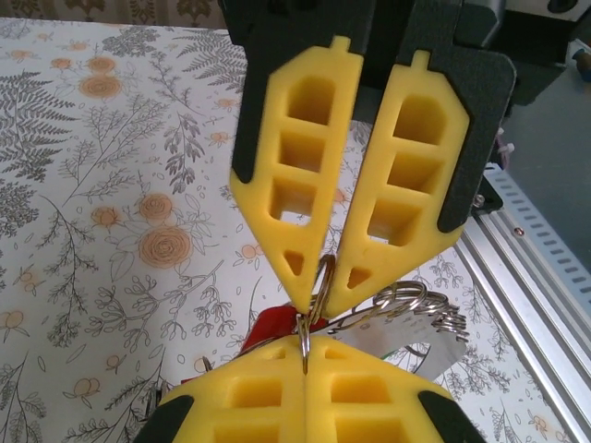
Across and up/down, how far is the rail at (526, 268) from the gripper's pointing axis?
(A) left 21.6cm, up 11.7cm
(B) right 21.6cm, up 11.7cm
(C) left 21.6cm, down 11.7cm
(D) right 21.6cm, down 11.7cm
(D) right 21.6cm, down 11.7cm
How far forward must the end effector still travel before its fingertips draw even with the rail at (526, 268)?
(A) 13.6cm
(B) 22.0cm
(B) 22.0cm
